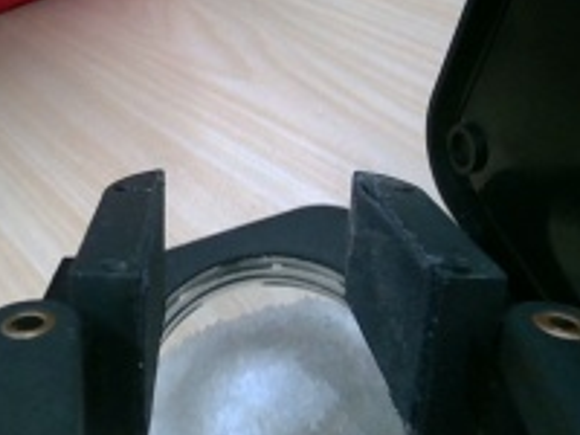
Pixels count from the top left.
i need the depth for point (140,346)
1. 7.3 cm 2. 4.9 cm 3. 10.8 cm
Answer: 1
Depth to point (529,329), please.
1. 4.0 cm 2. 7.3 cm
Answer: 2
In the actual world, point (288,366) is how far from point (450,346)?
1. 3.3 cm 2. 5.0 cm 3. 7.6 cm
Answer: 3
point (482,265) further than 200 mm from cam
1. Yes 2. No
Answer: 2
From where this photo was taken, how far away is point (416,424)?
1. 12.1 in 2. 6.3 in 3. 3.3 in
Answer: 3
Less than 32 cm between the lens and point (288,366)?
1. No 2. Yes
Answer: 2
